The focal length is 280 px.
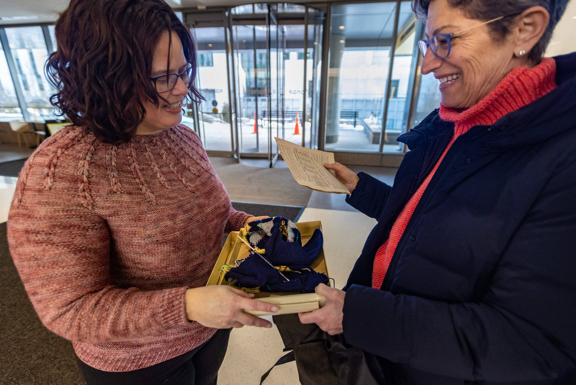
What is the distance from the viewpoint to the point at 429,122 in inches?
37.1

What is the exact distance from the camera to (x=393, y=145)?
6043 millimetres

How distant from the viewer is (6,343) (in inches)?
74.8

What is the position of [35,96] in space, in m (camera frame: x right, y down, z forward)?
(-7.18, -2.72, 8.03)

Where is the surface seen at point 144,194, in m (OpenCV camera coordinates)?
(-0.41, 0.01, 0.80)

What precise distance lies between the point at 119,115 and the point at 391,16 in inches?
238

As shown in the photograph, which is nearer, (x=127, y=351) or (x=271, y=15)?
(x=127, y=351)

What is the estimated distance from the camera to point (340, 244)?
2.92 metres

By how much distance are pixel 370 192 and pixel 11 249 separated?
1.13 metres

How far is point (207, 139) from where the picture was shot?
281 inches

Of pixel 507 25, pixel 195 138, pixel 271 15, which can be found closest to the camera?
pixel 507 25

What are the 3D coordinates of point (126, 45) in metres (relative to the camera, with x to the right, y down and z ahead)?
(-0.42, -0.38, 0.73)

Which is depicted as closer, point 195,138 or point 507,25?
point 507,25

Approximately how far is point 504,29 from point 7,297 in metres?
3.53

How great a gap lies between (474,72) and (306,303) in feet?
2.33

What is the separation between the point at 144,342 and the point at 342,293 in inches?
24.3

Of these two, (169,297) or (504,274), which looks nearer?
(504,274)

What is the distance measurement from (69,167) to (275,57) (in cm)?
561

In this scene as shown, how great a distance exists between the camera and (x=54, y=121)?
7.33 metres

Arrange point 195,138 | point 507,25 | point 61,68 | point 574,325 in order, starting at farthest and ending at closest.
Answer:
point 195,138, point 61,68, point 507,25, point 574,325

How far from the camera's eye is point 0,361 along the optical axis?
1.77 meters

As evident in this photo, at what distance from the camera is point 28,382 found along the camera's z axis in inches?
64.7

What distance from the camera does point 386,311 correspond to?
63 centimetres
